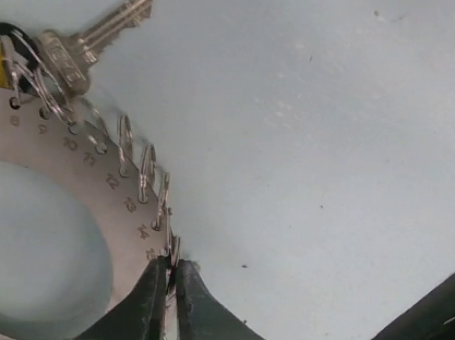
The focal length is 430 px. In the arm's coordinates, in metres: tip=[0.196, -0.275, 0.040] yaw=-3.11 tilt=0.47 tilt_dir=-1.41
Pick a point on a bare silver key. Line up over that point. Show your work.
Bare silver key: pixel (70, 56)
Going straight down, the gripper lands at: (174, 241)
Offset right in the picture ≈ -0.036 m
Offset up in the picture ≈ 0.070 m
Picture right, in the arm's axes = (cos(yaw), sin(yaw)) = (cos(-3.11), sin(-3.11)) = (-1.000, -0.032)
Picture up, in the arm's axes = (-sin(yaw), cos(yaw)) = (0.032, -1.000)
Move = offset right × picture right + offset up × picture up = -0.036 × (-1.000, -0.032) + 0.070 × (0.032, -1.000) = (0.038, -0.069) m
Goal = tip + move = (0.196, -0.275) + (0.038, -0.069) = (0.234, -0.344) m
Distance to move = √(0.038² + (-0.069)²) = 0.079 m
Already lined up (within 0.02 m)? 0.079 ≥ 0.02, so no
